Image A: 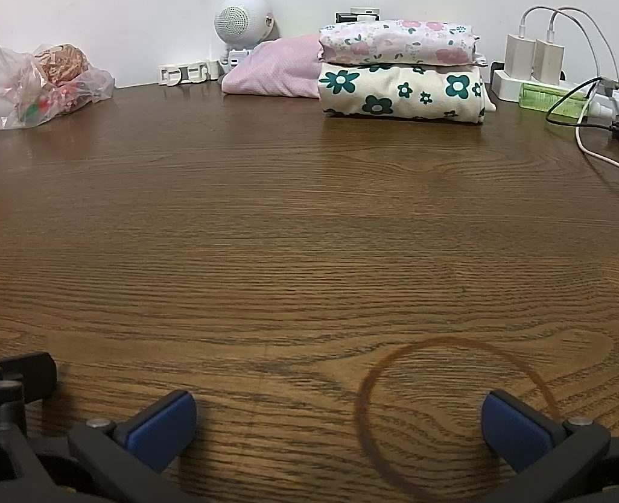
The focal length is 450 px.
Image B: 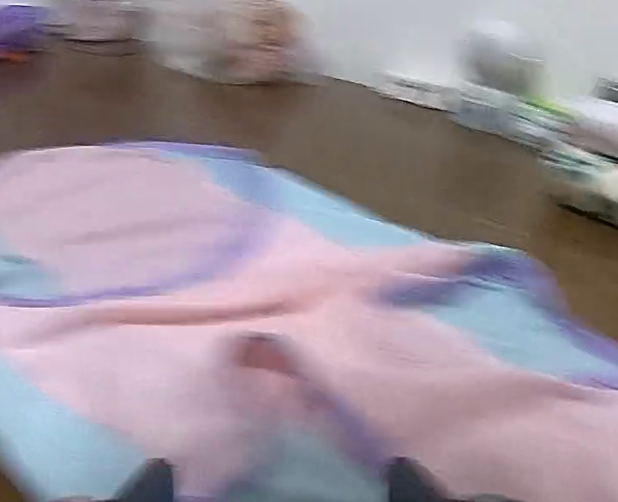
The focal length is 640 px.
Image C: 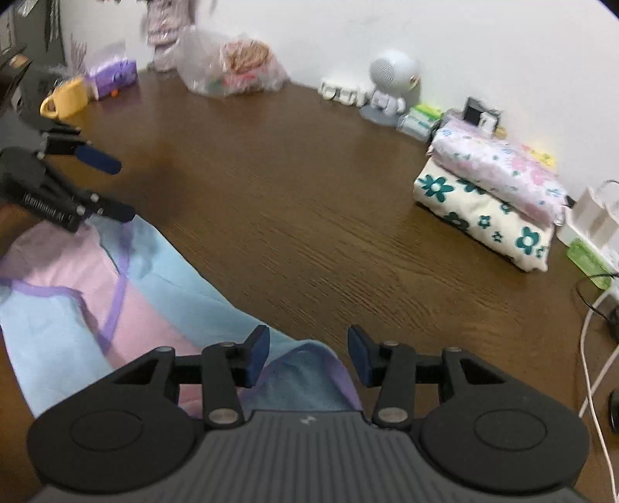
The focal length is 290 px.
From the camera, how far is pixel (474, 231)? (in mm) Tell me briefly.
It's 261mm away.

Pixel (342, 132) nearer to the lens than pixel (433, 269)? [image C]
Nope.

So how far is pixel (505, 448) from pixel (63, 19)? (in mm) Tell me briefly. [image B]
My estimate is 1131mm.

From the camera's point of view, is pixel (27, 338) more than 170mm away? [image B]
Yep.

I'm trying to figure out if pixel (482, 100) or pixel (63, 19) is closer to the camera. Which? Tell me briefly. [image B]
Closer: pixel (482, 100)

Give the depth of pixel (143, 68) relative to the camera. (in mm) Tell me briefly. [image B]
Estimated at 821mm.

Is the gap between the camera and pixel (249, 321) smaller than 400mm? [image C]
Yep.

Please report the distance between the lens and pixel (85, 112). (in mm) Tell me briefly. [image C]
Around 462mm.

